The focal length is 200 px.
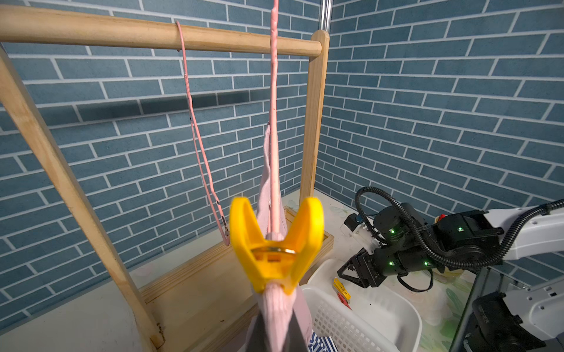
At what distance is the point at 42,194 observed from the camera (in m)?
0.454

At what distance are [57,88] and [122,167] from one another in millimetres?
193

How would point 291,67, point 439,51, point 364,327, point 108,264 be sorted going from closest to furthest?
point 108,264 → point 364,327 → point 439,51 → point 291,67

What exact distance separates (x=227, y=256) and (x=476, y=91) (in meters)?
0.842

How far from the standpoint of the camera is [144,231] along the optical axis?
63.7 cm

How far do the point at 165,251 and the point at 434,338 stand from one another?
82.4 cm

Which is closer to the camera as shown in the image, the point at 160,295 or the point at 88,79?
the point at 88,79

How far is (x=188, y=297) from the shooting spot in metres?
0.534

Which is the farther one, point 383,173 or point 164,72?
point 383,173

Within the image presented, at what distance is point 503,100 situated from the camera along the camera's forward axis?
1.651 feet

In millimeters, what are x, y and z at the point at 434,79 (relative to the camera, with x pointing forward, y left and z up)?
(593, -479, 308)

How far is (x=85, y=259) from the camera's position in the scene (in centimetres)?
55.7

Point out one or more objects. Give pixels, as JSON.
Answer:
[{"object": "clamped yellow pin", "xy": [276, 253]}, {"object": "thin pink wire hanger", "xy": [273, 91]}]

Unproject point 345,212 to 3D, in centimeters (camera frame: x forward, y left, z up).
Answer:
(86.3, -30.7, -10.1)

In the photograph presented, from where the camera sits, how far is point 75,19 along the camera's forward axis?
0.696ft

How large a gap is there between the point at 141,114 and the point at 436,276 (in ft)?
3.128

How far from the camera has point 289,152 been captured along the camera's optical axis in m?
0.941

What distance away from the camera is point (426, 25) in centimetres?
56.9
